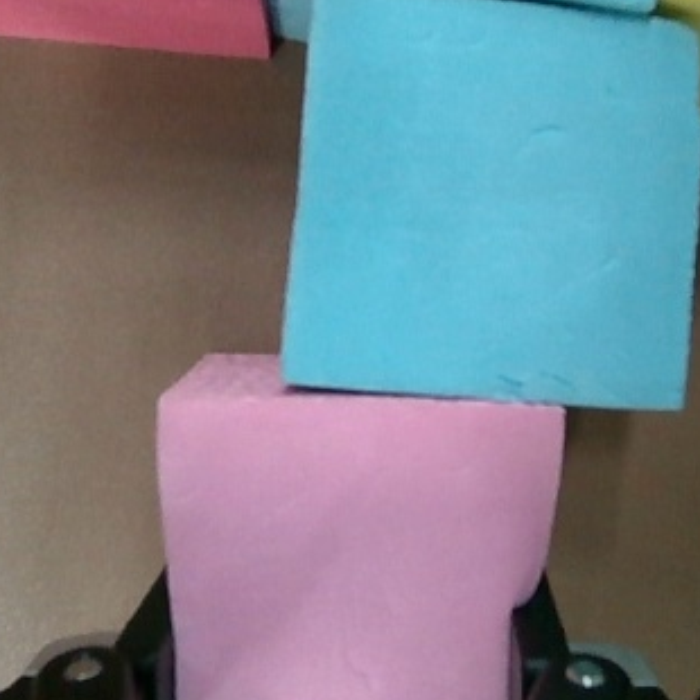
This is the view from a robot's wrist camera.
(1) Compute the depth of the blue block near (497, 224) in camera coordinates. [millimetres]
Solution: About 126 millimetres.
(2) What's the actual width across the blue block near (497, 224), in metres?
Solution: Something like 0.058 metres.
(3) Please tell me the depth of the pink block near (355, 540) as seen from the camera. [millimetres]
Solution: Maybe 127 millimetres.
